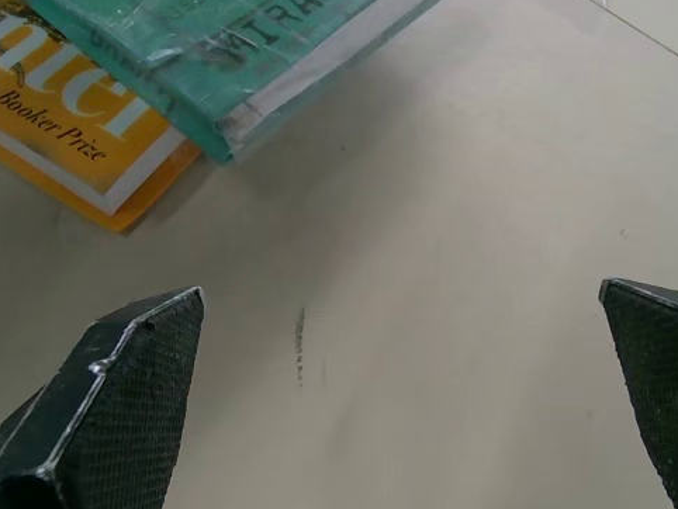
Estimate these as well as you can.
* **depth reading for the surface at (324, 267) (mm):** 202
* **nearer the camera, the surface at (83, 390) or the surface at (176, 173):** surface at (83, 390)
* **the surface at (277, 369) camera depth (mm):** 181
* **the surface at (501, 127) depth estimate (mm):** 251
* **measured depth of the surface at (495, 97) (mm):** 260
